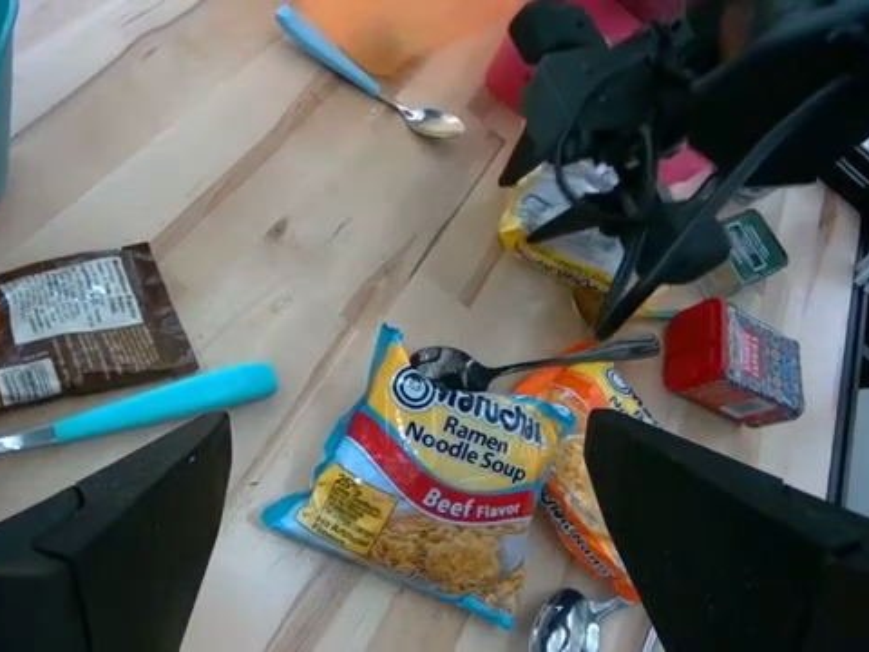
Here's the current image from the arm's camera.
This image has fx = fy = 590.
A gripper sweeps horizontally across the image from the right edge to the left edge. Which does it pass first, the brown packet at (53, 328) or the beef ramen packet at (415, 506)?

the beef ramen packet

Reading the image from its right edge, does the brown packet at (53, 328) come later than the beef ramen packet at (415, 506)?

yes

